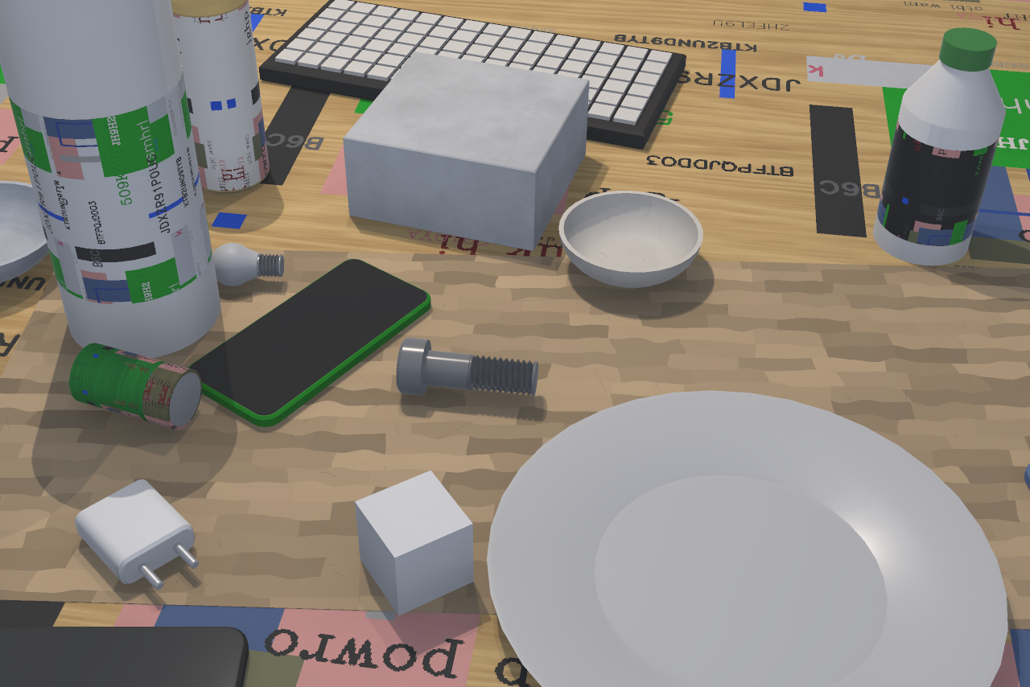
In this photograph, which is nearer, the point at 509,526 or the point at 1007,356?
the point at 509,526

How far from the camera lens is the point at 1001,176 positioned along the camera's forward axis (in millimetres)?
911

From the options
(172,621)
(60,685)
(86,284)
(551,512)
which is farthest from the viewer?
(86,284)

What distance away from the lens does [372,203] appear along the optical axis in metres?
0.851

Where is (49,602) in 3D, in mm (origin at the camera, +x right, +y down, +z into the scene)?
(-217, 121, 613)

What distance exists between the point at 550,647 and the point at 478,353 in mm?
222

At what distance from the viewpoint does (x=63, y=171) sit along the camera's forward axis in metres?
0.670

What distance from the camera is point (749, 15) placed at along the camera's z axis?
3.618 ft

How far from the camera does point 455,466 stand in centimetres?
68.5

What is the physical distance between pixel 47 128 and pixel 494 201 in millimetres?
275

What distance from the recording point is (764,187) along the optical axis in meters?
0.897

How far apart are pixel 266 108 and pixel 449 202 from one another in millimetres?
218

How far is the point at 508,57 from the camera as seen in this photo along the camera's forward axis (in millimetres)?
1003

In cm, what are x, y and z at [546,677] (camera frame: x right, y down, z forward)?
(1.4, 14.3, 56.3)

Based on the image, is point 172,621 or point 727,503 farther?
point 727,503

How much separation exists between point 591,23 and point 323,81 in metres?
0.241

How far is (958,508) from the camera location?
642 mm
